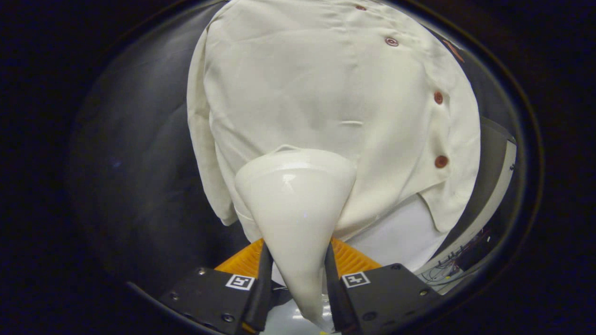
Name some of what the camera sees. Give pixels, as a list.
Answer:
- white garment steamer (296, 201)
- cream shirt (325, 93)

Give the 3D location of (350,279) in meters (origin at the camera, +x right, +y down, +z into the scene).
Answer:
(0.028, 0.068, 0.055)

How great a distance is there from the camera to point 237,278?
57mm

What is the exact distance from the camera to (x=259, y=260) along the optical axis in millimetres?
89

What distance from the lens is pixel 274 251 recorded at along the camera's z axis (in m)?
0.104

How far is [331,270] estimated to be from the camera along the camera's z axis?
0.075 meters

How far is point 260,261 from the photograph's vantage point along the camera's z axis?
88 millimetres

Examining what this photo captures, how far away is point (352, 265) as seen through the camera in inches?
3.02

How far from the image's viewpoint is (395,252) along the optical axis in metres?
0.165

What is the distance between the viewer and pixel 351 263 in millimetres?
79
